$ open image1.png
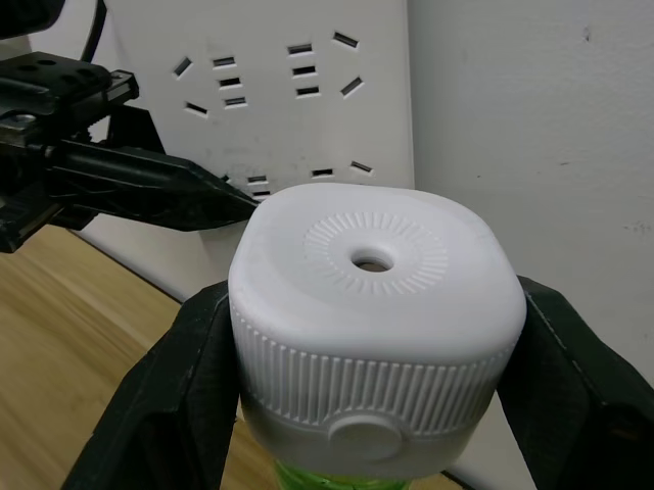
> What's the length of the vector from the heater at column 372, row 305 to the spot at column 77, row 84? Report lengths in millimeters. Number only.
138
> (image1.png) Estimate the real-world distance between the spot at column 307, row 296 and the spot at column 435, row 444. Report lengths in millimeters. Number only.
38
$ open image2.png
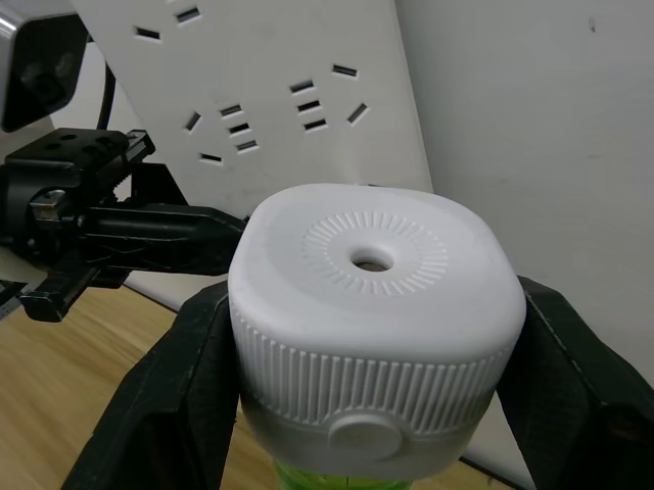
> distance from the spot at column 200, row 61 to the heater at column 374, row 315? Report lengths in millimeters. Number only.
92
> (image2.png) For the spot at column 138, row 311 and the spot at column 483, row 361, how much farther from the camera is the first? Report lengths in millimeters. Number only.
410
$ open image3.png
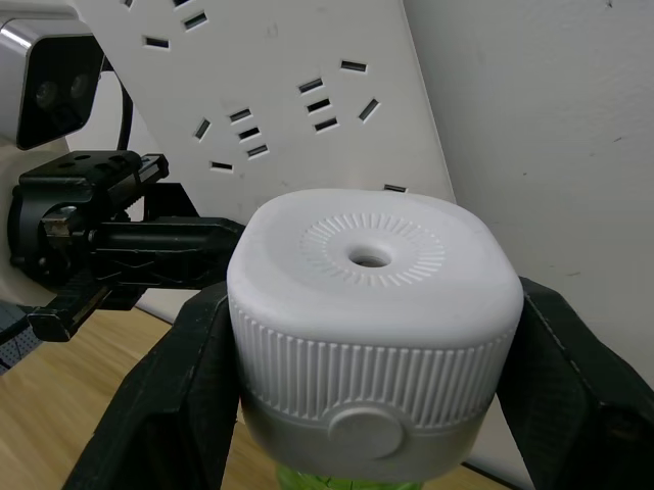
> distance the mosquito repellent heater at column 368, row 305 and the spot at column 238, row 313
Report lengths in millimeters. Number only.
23
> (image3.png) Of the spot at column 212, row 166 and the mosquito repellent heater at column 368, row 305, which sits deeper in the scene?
spot at column 212, row 166
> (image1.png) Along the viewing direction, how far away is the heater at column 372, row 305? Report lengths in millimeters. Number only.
69
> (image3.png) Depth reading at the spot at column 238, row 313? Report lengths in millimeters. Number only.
70
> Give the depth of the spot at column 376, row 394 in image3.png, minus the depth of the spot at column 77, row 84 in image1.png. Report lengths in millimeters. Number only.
-75
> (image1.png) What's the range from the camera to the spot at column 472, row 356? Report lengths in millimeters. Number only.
65
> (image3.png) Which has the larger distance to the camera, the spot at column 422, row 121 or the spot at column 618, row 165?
spot at column 618, row 165
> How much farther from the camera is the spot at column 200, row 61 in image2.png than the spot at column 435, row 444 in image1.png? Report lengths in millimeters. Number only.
39
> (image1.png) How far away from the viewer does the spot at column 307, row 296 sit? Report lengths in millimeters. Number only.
69
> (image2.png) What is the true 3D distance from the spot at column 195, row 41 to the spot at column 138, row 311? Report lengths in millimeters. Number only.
433
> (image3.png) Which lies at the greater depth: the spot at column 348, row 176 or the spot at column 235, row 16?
spot at column 348, row 176
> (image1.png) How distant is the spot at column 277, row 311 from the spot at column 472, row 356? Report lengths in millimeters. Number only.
33
